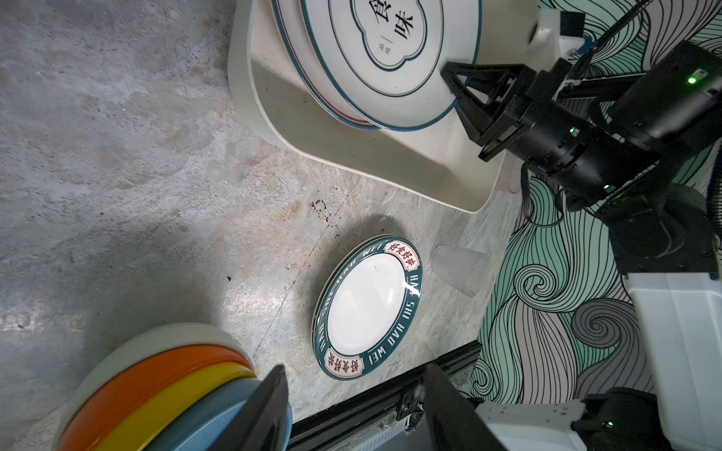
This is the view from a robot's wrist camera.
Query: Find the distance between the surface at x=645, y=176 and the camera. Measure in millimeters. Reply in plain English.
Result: The surface at x=645, y=176 appears at a camera distance of 219 mm.
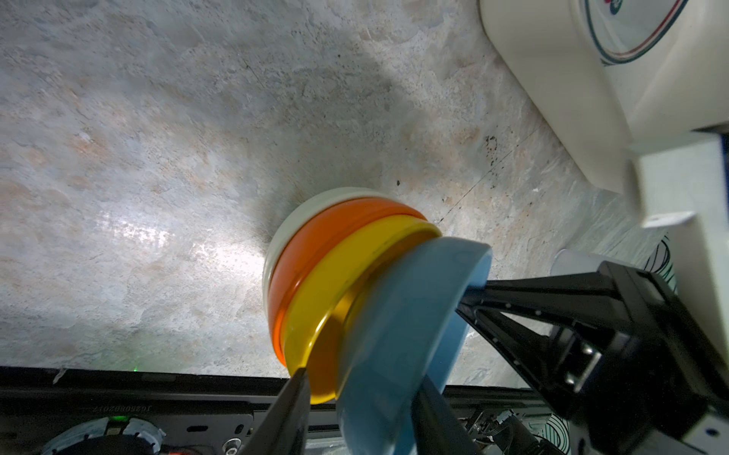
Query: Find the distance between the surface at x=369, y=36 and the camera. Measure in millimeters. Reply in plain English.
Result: The surface at x=369, y=36 appears at a camera distance of 176 mm.
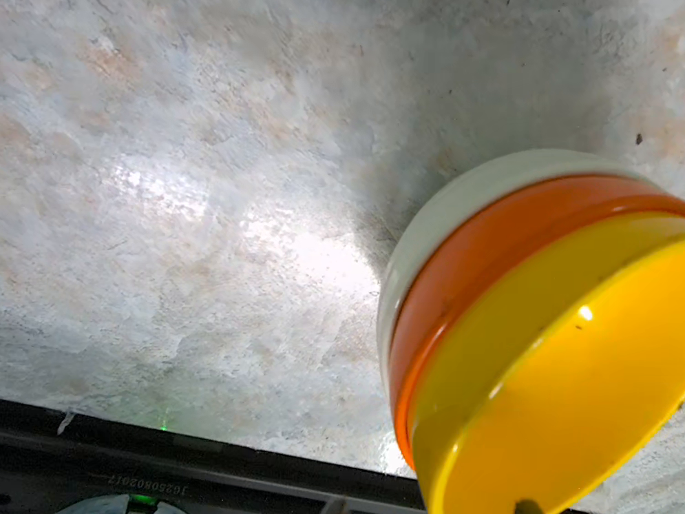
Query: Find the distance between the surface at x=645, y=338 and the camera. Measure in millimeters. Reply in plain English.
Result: The surface at x=645, y=338 appears at a camera distance of 149 mm.
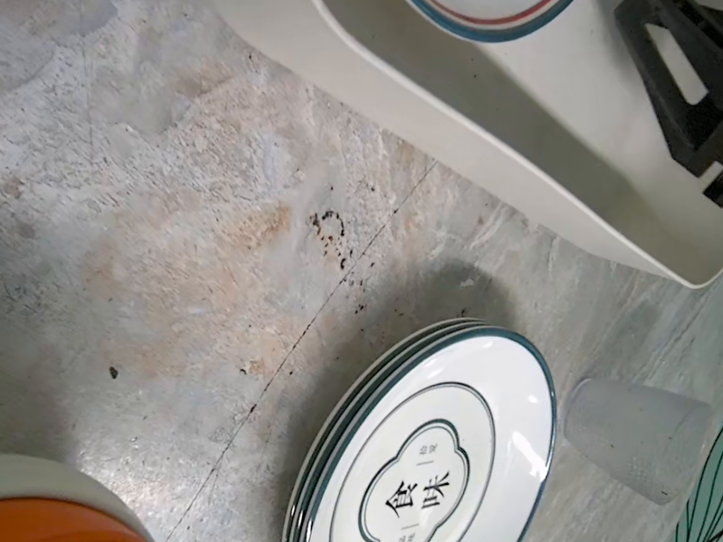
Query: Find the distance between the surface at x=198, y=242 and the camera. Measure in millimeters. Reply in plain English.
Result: The surface at x=198, y=242 appears at a camera distance of 235 mm.
